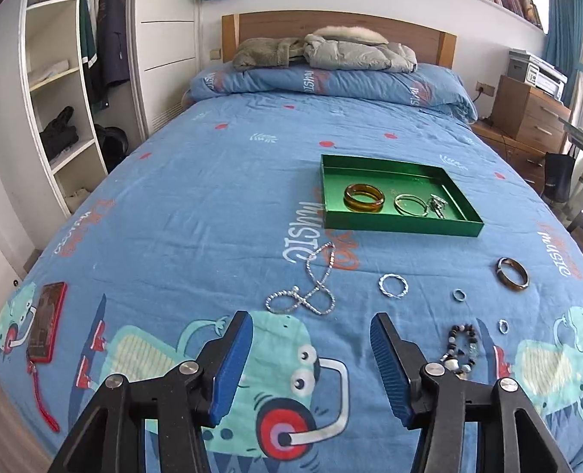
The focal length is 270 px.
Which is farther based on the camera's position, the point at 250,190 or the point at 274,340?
the point at 250,190

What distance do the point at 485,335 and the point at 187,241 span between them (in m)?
0.467

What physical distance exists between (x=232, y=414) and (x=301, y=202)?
0.360m

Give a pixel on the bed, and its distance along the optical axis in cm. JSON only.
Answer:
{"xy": [202, 196], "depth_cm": 50.8}

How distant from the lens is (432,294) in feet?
1.052

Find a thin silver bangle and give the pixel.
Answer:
(411, 205)

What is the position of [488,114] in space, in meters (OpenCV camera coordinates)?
(1.492, -0.978, 1.472)

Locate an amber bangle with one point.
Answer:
(365, 198)

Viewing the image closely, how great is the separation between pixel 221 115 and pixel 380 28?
48.21 inches

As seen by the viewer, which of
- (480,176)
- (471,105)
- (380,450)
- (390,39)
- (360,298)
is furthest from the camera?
(390,39)

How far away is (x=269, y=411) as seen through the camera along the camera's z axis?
0.762ft

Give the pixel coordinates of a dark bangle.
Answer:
(512, 273)

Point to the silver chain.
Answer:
(302,299)

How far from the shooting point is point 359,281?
1.132 ft

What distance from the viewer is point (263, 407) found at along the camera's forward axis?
0.236 metres

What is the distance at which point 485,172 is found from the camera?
64.2 centimetres

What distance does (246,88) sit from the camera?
3.906 feet

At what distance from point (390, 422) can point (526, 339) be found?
0.802 feet

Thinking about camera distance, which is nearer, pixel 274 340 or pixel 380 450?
pixel 380 450

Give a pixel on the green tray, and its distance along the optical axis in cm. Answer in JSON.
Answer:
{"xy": [405, 228], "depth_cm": 40.8}

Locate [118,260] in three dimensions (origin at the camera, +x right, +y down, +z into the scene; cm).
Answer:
(-30.1, 3.9, 38.7)

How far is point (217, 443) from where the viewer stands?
0.203 metres

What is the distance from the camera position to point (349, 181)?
0.533 m
